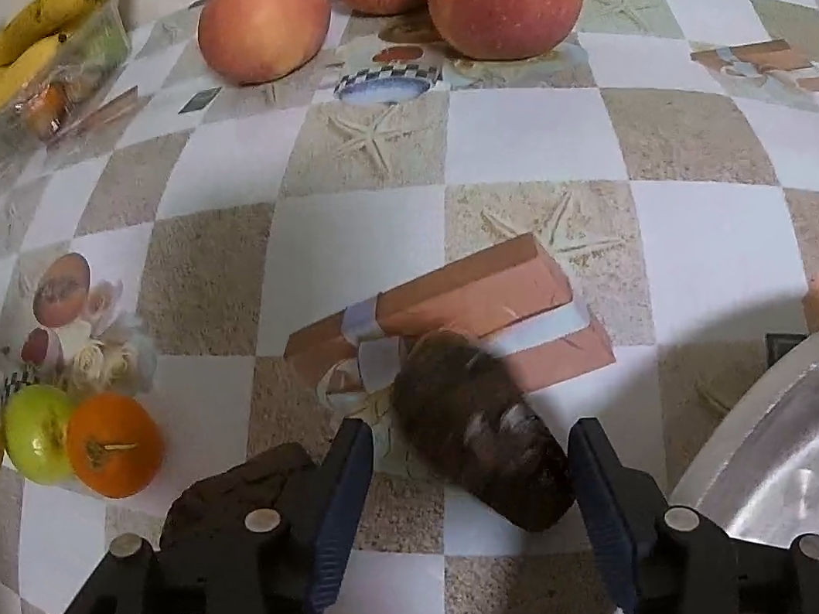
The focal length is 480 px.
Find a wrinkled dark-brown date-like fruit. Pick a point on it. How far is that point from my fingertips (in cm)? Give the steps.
Where the fingertips would meet: pixel (470, 439), depth: about 12.9 cm
Wrinkled dark-brown date-like fruit: pixel (458, 404), depth: about 10.2 cm
Ahead = object depth - fingertip depth = 10.2 - 12.9 = -2.7 cm
Right of the fingertips: about -0.3 cm
Down from the fingertips: about -1.6 cm
Total distance = sqrt(ahead^2 + right^2 + down^2) = sqrt((-2.7)^2 + (-0.3)^2 + (-1.6)^2) = 3.2 cm
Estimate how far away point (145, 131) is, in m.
0.21
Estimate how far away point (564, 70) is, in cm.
19.7
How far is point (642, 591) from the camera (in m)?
0.06
